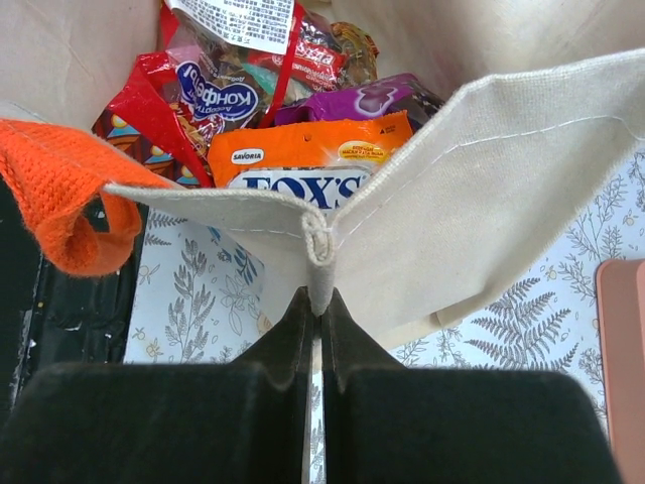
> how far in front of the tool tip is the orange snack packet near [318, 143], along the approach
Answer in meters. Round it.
roughly 0.12 meters
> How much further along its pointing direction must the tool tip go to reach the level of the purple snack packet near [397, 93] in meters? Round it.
roughly 0.15 meters
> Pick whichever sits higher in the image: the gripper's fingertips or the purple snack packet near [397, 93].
the purple snack packet near [397, 93]
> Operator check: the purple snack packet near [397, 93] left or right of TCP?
right
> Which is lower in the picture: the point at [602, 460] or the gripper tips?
the point at [602, 460]
